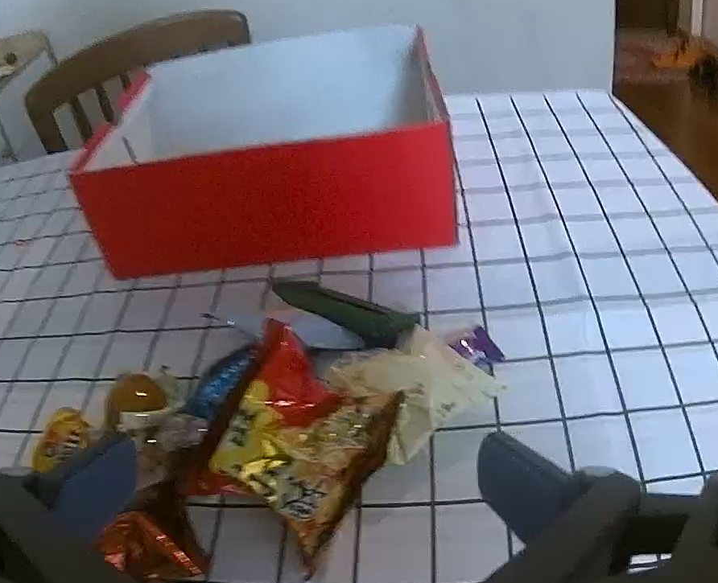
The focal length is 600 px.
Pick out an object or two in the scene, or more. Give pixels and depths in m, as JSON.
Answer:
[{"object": "red-and-yellow bag", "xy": [299, 443], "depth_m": 0.261}, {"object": "white packet", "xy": [427, 387], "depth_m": 0.305}]

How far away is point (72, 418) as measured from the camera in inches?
12.65

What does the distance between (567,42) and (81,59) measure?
1.036 meters

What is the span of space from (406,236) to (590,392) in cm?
17.9

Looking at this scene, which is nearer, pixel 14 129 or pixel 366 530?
pixel 366 530

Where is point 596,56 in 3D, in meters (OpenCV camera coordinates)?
(0.565, -0.550, 1.258)

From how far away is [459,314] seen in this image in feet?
1.305

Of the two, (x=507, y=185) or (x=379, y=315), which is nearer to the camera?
(x=379, y=315)

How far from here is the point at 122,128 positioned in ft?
1.593

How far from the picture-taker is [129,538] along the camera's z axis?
249mm

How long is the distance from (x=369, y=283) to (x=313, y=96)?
0.244 m

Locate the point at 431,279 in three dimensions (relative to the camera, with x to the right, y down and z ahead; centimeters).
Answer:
(5.1, -0.9, 42.7)

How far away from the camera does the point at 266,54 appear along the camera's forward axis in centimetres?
54.9

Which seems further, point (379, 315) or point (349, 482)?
point (379, 315)

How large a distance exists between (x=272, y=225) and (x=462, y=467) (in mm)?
222

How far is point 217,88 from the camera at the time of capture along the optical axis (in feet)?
1.863

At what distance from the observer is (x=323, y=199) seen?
0.414 meters

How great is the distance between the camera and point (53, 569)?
5.8cm
